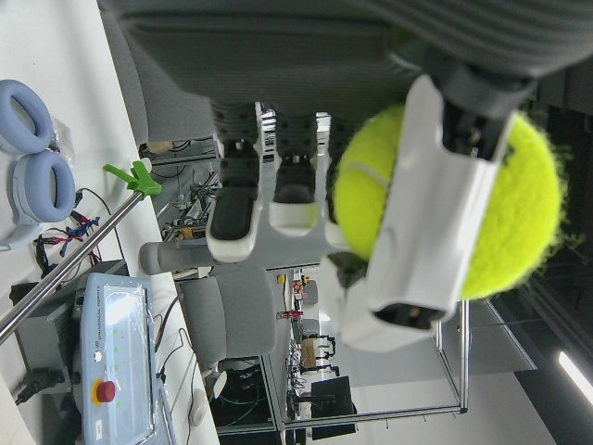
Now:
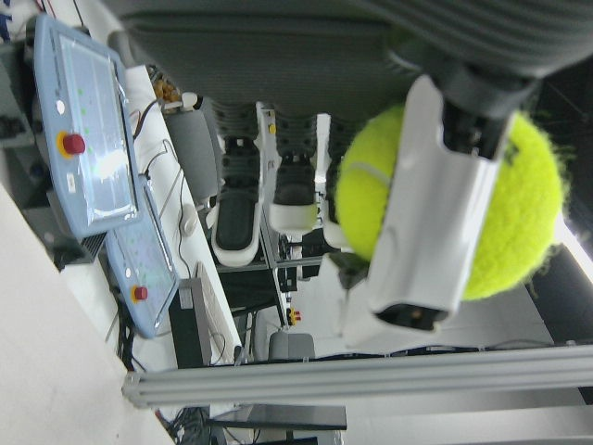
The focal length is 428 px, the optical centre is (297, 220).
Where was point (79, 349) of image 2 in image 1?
out of view
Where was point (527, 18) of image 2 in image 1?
on the gripper
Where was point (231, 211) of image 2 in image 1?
moved
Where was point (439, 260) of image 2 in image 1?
moved
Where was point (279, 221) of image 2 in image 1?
moved
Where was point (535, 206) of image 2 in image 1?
moved
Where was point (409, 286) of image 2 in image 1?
moved
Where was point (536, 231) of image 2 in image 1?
moved
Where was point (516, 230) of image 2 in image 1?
moved
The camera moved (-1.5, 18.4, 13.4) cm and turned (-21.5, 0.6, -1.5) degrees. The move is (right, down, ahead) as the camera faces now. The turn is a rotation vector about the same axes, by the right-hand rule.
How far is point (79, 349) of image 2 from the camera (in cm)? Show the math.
Match in image 1: out of view, so can't triangulate
Depth by eye ≈ 58.6 cm
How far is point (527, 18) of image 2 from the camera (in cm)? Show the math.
Match in image 1: it moves with the camera, so can't triangulate
Depth by eye ≈ 6.2 cm
